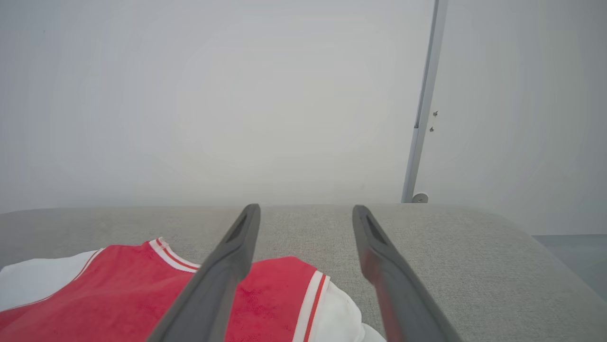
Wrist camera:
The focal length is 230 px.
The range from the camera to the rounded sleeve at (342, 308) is 22.1 centimetres.
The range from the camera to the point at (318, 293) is 22.0 centimetres.
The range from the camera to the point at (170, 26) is 44.7 centimetres.
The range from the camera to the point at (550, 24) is 46.6 centimetres.
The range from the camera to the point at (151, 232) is 36.9 centimetres.
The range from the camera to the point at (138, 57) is 46.7 centimetres.
